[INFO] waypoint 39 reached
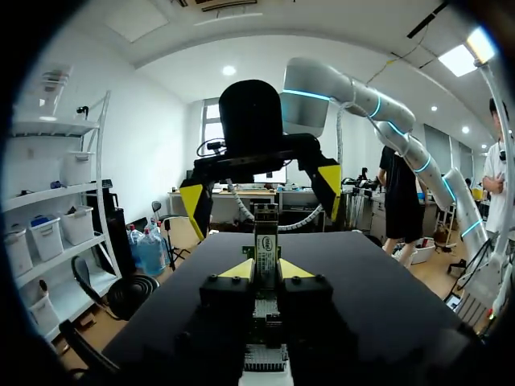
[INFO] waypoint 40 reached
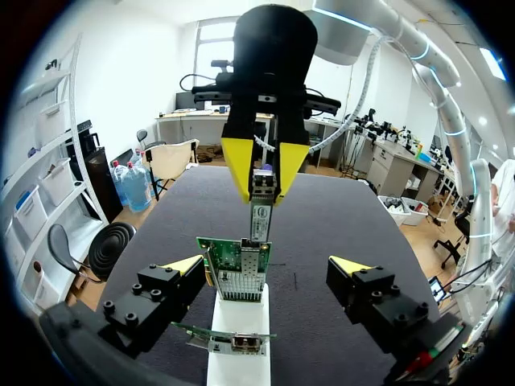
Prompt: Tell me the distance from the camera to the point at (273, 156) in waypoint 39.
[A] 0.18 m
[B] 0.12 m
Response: A

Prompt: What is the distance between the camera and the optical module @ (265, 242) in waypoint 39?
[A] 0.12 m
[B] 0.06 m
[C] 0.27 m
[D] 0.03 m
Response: A

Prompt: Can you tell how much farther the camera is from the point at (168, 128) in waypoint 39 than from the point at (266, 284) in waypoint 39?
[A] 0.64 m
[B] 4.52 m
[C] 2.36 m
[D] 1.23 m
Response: C

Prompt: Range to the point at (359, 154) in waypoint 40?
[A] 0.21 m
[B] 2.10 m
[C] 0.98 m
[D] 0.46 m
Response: B

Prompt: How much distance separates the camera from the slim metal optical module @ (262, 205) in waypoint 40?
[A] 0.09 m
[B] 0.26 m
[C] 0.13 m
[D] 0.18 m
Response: C

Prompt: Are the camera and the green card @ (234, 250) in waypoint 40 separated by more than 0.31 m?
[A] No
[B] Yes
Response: A

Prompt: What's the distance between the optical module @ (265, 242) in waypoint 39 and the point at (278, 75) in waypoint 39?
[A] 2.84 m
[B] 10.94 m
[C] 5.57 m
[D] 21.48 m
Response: A

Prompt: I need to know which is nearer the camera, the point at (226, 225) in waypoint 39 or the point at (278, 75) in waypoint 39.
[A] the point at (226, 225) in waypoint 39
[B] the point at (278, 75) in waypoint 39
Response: B

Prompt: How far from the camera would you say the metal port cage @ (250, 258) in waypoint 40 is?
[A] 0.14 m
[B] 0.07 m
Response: A

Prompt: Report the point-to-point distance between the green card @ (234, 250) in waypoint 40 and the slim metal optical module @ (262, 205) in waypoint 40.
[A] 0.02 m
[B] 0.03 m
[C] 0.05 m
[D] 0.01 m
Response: C

